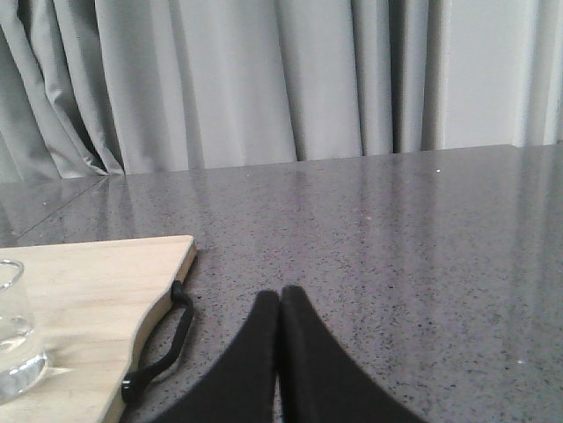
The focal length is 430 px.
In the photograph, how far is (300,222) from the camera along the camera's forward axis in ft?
1.524

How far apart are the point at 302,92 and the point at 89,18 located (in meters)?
0.340

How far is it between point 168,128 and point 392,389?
0.601 m

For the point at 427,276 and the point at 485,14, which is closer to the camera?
the point at 427,276

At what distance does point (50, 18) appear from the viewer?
2.085 feet

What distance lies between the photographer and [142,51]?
681 millimetres

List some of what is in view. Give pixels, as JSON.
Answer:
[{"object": "beaker", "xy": [16, 338]}]

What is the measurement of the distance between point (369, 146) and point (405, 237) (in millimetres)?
332

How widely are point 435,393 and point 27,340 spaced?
237 millimetres

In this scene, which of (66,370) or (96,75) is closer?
(66,370)

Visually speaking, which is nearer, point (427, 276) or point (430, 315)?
point (430, 315)

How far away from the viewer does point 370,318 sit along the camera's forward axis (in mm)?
292

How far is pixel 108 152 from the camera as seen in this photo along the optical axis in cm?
71.4

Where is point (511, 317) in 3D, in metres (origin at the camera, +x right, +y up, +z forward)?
(0.146, -0.074, 0.281)

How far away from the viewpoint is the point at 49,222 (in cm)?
53.1

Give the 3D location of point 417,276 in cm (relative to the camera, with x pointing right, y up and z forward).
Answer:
(10.4, -5.8, 33.8)

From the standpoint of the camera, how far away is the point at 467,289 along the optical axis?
0.316m

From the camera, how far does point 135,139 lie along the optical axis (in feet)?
2.332
